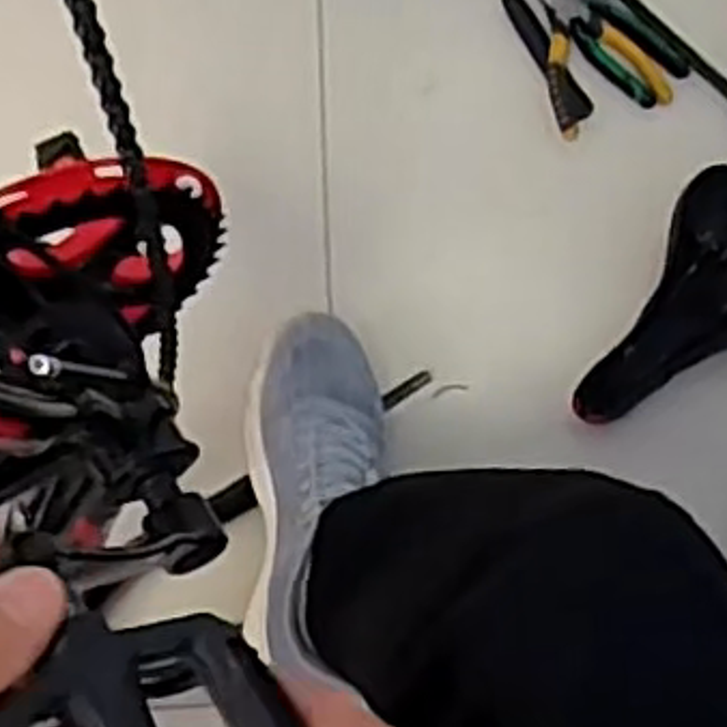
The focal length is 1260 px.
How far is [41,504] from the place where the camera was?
58.4cm

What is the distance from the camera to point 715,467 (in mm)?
974

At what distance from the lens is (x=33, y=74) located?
3.539 feet

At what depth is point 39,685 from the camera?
0.338 metres

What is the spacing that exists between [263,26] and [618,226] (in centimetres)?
35.2

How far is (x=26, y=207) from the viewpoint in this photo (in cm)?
46.8

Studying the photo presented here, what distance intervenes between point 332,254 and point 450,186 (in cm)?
11.2

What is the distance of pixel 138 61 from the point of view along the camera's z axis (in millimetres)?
1128

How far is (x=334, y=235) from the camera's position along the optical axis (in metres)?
1.051

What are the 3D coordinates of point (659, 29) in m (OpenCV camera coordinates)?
(0.256, -0.287, 1.089)

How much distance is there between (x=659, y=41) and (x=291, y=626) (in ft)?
1.951

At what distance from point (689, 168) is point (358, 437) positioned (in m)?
0.362

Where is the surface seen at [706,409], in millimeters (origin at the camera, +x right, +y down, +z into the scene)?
(278, 37, 998)

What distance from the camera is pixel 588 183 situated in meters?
1.043

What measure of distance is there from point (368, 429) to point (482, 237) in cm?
21.6

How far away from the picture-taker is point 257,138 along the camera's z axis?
1084mm

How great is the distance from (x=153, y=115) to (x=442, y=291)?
28.9 centimetres

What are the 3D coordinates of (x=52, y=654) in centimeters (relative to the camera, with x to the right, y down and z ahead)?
(-8.3, 7.9, 34.3)
